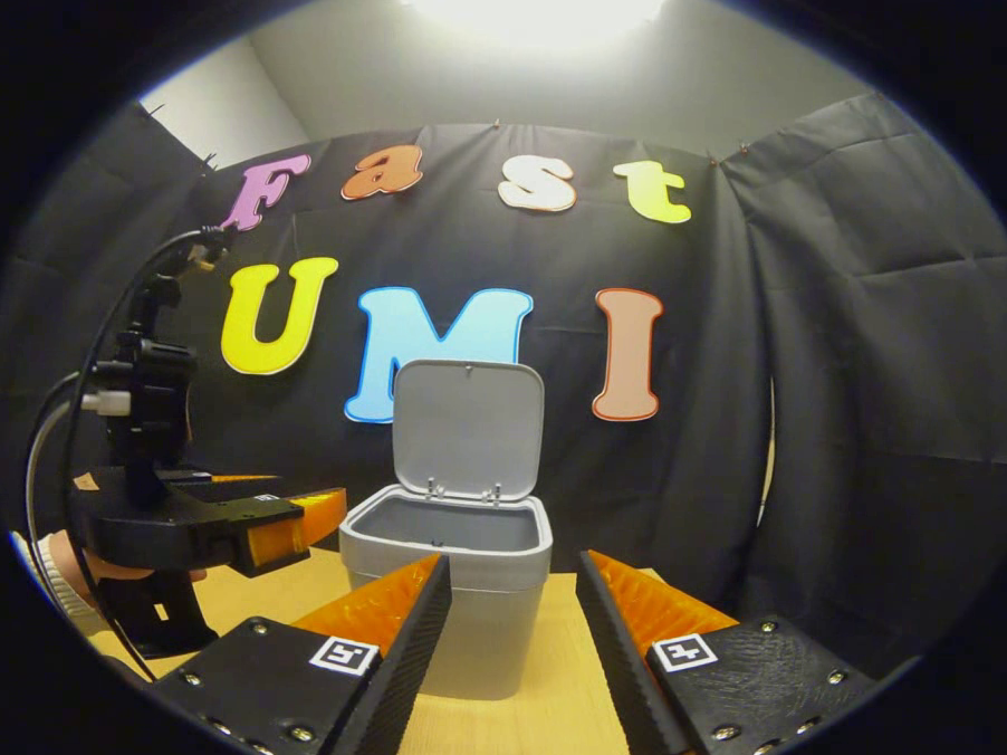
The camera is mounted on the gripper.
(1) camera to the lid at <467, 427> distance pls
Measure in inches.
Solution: 17.6 inches
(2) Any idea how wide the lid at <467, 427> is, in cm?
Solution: 19.4 centimetres
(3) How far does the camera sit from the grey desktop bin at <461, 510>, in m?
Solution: 0.460 metres
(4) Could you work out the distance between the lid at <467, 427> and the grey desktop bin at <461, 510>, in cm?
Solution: 13.2 centimetres
